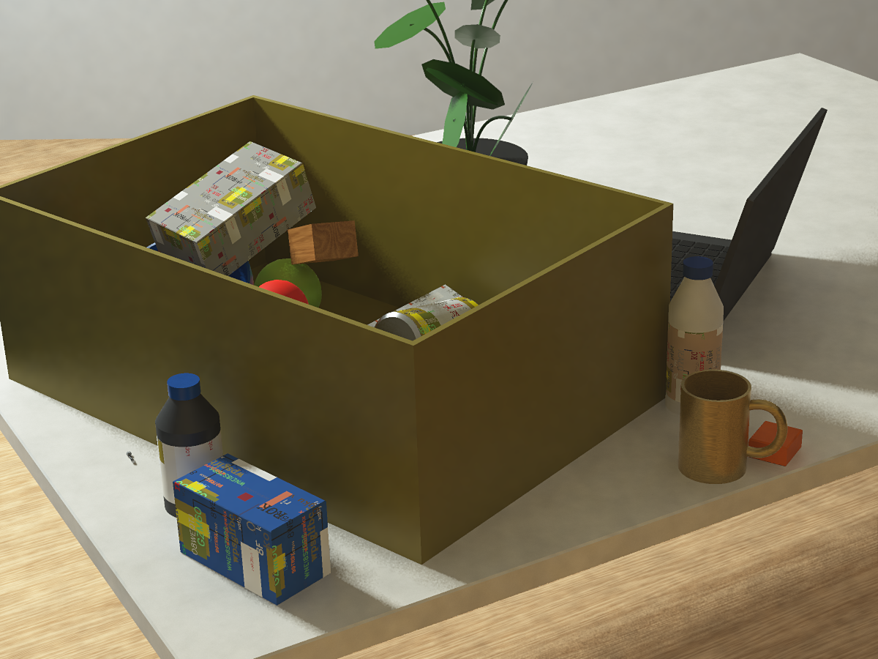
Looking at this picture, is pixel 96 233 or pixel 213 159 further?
pixel 213 159

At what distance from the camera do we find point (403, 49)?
452.0 centimetres

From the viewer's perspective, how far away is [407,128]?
4616 mm

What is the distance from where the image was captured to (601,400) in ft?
5.59

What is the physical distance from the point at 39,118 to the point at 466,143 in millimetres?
2816

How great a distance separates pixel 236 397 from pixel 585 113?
3.846 ft

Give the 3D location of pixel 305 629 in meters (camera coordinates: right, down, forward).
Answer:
(-0.114, 0.255, 1.450)

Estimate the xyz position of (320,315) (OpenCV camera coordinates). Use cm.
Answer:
(-10.5, -1.3, 150.2)

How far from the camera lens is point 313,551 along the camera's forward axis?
1498 millimetres

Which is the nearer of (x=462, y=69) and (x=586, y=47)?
(x=462, y=69)

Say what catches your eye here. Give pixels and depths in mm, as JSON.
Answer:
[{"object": "block", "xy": [323, 242], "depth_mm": 1889}, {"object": "box", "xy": [252, 528], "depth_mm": 1466}]

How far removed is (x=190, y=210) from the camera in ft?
5.77

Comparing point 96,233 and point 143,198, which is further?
point 143,198

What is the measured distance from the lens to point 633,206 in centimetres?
173.6

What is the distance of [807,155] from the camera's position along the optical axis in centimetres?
203.9

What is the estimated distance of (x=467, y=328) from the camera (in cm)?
149.2

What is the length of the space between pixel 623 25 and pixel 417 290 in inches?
103.97

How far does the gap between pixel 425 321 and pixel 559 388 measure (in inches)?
6.52
